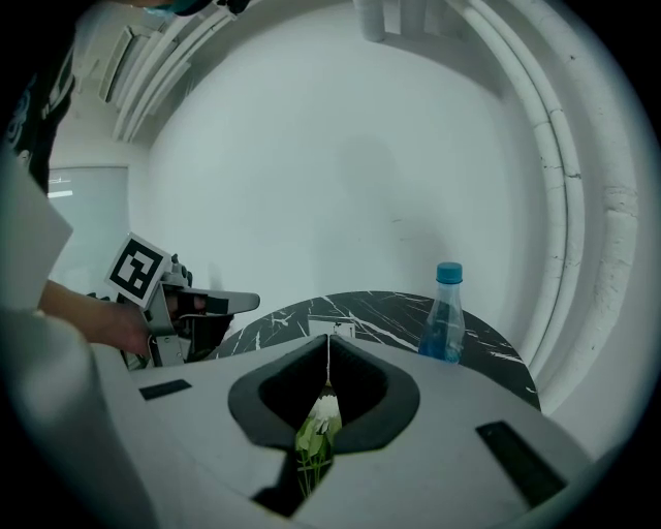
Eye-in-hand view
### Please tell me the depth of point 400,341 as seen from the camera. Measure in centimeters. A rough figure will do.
roughly 34 centimetres

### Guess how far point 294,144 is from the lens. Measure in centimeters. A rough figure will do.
roughly 61 centimetres

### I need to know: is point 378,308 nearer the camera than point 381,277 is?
yes

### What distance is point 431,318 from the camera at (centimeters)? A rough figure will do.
roughly 18 centimetres

